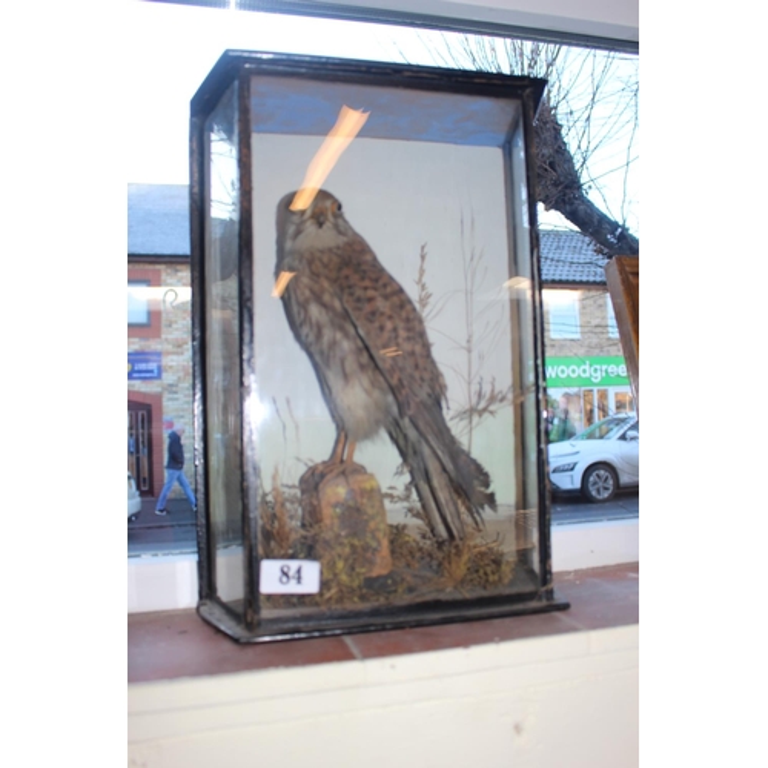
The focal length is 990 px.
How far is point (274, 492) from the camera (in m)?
0.799
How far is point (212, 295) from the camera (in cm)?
81.8
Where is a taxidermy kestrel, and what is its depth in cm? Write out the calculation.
Pixel: (374, 358)
Opposite edges: (288, 195), (463, 536)
Apparent size = sqrt((463 - 288)^2 + (536 - 195)^2) = 383 px
True size ≈ 33.4 cm
Distance = focal length * true size / apparent size = 990 * 33.4 / 383 = 86.3 cm
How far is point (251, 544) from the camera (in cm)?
75.1
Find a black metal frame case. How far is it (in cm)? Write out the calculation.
Pixel: (274, 378)
Opposite edges: (361, 65), (370, 627)
Apparent size = sqrt((370 - 361)^2 + (627 - 65)^2) = 562 px
True size ≈ 46.7 cm
Distance = focal length * true size / apparent size = 990 * 46.7 / 562 = 82.3 cm
